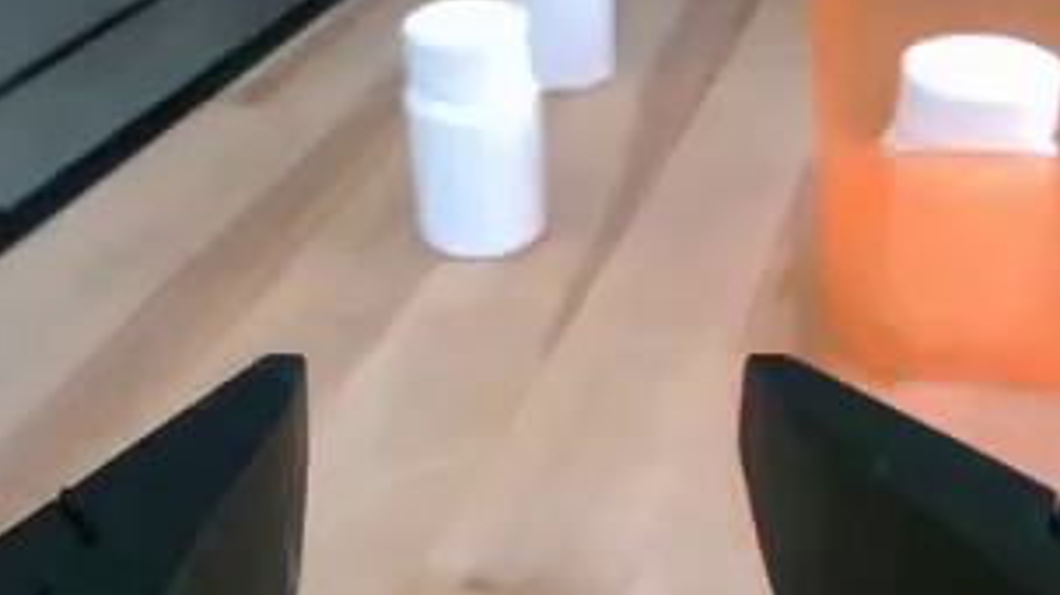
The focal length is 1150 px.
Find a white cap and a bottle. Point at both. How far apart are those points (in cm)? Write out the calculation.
White cap: at (981, 82), depth ≈ 26.4 cm
Bottle: at (467, 54), depth ≈ 31.3 cm
Difference in the image plane ≈ 11.9 cm
Depth difference = 31.3 - 26.4 = 4.9 cm
Distance = √(difference in the image plane² + depth difference²) = √(11.9² + 4.9²) = 12.9 cm
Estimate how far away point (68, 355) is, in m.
0.323
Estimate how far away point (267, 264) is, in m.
0.355
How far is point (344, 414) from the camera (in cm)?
29.2
